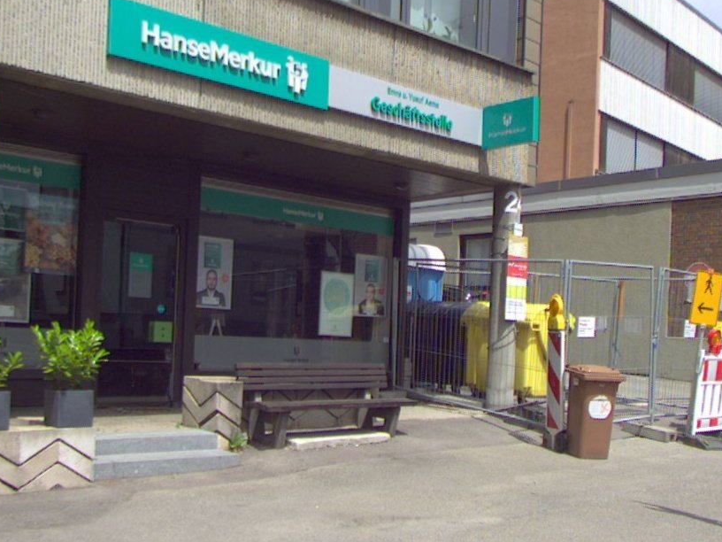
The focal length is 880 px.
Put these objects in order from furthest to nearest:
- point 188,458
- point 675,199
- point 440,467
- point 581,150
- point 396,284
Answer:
point 581,150 → point 675,199 → point 396,284 → point 440,467 → point 188,458

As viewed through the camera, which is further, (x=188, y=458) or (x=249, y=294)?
(x=249, y=294)

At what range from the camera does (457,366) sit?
12.8 m

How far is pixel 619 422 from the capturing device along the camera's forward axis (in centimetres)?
1124

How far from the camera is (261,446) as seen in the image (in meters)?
8.09

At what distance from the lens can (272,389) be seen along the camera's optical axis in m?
8.84

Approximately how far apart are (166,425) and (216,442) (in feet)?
1.84

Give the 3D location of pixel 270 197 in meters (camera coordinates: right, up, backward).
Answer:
(-1.21, 0.92, -11.60)

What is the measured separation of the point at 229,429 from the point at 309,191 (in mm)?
4661

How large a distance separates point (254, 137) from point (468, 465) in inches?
161

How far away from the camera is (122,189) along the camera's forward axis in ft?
32.6

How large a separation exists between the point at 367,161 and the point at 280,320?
264cm

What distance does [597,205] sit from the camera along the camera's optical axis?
20.7 m

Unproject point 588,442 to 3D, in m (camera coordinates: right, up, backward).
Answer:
(2.33, -1.70, -9.14)

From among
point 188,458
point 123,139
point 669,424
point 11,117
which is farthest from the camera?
point 669,424

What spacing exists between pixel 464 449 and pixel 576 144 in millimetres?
17449

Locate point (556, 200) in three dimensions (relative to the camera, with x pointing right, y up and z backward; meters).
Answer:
(4.65, 1.59, -21.56)

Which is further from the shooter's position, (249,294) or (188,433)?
(249,294)

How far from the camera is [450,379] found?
42.8 ft

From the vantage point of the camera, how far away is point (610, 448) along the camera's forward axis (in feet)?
30.1

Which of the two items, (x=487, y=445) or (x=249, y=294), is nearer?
(x=487, y=445)

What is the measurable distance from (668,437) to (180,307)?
6002 mm

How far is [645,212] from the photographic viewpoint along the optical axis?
65.1 feet
